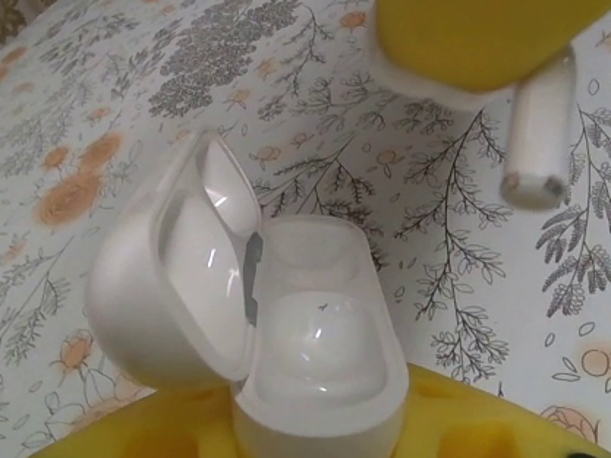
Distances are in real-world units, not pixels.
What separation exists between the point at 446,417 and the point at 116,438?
0.129ft

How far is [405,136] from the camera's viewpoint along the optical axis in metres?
0.278

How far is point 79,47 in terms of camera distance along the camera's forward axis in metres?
0.502

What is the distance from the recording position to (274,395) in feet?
0.216

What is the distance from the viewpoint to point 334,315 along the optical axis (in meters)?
0.081

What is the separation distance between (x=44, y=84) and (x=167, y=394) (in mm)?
471

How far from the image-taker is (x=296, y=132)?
1.016ft

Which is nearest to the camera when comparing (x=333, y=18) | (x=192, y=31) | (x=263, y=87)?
(x=263, y=87)

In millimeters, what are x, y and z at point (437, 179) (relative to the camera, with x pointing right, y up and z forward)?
(58, 22, 253)

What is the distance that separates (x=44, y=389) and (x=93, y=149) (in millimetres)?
175

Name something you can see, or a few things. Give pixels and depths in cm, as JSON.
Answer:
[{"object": "white charging case", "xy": [321, 340], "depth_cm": 7.6}]

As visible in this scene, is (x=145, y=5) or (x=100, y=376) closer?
(x=100, y=376)

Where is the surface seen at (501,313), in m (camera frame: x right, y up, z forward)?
(0.068, -0.029, 0.201)

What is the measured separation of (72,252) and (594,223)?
0.824ft

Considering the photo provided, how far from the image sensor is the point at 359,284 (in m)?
0.089

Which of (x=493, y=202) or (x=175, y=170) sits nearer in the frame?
(x=175, y=170)

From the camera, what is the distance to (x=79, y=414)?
0.234 m

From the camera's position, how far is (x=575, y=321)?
19.0cm
